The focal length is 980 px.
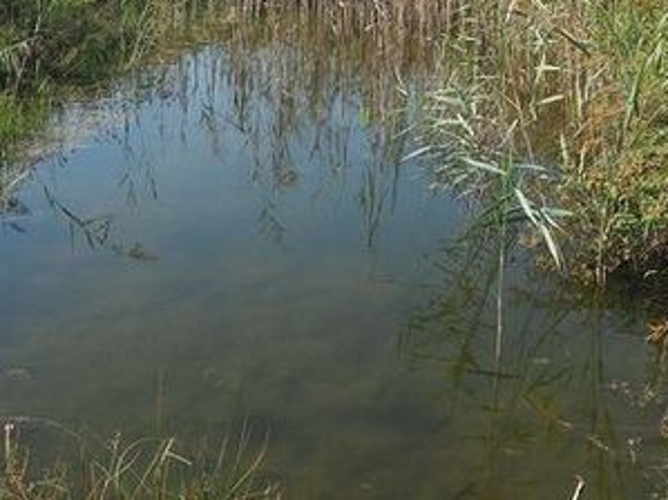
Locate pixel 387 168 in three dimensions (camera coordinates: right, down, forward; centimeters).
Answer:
(37, -57, 683)

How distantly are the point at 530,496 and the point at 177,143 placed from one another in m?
4.52

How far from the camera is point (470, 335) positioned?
16.0 feet

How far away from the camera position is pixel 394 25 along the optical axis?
9.87 metres

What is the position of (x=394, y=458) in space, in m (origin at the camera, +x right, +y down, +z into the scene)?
(0.23, 0.82, 3.90)

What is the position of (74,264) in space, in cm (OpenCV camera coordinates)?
(-145, 8, 539)

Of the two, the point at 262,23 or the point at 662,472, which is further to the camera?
the point at 262,23

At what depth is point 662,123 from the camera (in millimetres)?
5697

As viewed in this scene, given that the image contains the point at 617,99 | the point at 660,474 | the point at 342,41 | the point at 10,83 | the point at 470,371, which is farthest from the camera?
the point at 342,41

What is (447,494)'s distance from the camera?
374cm

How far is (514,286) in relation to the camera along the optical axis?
528 centimetres

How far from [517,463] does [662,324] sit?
1197 mm

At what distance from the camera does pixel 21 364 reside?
4.37 metres

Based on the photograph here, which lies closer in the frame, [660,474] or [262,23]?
[660,474]

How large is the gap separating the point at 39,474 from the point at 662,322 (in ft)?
9.70

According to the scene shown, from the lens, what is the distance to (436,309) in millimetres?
5060

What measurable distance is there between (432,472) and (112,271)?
7.54 feet

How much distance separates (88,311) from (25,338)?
1.23ft

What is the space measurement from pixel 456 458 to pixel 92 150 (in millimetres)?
4293

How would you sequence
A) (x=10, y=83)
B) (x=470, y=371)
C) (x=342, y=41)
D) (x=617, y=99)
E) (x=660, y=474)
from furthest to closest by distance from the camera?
1. (x=342, y=41)
2. (x=10, y=83)
3. (x=617, y=99)
4. (x=470, y=371)
5. (x=660, y=474)

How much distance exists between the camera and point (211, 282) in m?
5.20

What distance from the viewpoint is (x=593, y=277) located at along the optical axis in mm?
5139

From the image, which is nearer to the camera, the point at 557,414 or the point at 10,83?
the point at 557,414
